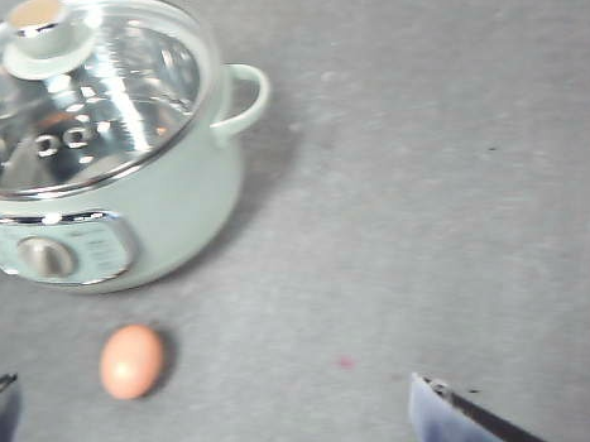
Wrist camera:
Which would you need a bigger bag to carry, the pot near [77, 130] or the egg near [132, 364]?
A. the egg
B. the pot
Answer: B. the pot
If a list named the pot near [77, 130] as the bulky one and the egg near [132, 364] as the compact one, would the list contain an error?
A. no
B. yes
Answer: A. no
